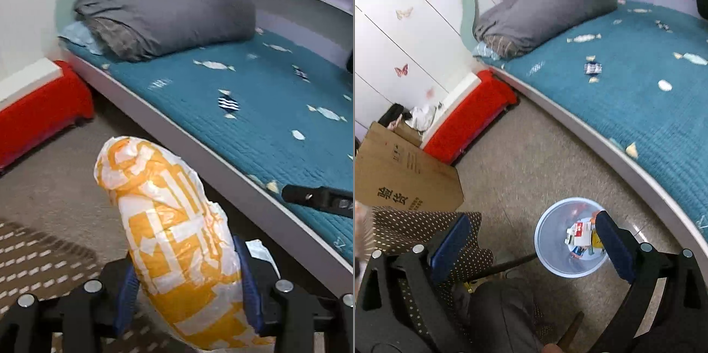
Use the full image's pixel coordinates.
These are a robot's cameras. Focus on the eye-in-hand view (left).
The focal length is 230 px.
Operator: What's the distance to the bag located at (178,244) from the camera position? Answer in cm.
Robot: About 9.3 cm.
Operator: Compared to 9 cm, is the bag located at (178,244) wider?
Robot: No.
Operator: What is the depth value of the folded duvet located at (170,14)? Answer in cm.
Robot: About 79.2 cm.
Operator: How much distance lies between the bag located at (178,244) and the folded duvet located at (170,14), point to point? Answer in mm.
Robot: About 1020 mm.
